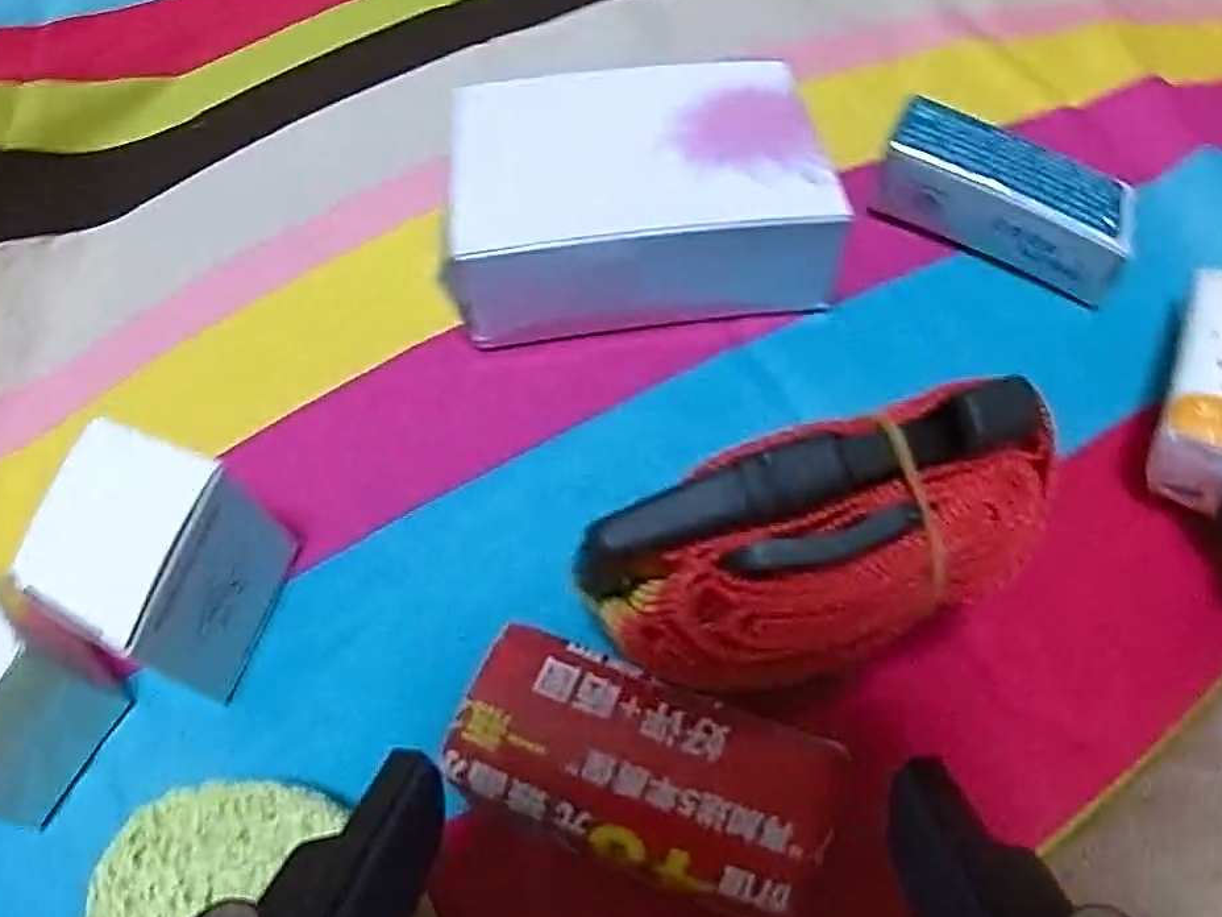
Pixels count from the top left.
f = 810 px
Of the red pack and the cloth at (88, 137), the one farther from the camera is the cloth.
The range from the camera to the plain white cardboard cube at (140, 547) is 12.4 centimeters.
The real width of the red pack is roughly 2.6 centimeters.
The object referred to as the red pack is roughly 5.6 centimeters long.
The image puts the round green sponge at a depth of 12.9 centimeters.
